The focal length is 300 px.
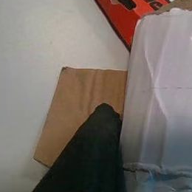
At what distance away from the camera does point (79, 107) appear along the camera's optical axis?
0.11 meters

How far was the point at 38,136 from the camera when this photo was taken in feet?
0.37

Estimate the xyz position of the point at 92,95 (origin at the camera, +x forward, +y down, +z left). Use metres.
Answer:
(0.116, 0.000, 0.001)

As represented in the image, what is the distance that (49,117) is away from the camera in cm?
11.2

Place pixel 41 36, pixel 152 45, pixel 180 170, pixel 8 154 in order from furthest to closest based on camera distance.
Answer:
pixel 41 36, pixel 8 154, pixel 152 45, pixel 180 170

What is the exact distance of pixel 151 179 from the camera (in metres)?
0.07

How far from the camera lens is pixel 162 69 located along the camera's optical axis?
0.08 metres

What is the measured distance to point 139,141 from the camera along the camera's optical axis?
75 millimetres

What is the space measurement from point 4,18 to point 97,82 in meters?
0.07

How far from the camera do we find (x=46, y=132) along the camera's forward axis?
109 mm

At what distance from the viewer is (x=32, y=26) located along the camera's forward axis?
0.483 feet

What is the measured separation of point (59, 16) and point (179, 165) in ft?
0.34

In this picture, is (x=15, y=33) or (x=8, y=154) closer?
(x=8, y=154)

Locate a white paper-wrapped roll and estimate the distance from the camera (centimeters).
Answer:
(181, 106), 7.2 centimeters

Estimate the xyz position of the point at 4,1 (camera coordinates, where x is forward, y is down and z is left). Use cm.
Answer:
(15.9, -4.7, 4.4)

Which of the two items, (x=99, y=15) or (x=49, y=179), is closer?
(x=49, y=179)

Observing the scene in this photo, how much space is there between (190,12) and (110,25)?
59mm

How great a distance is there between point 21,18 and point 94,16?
35mm
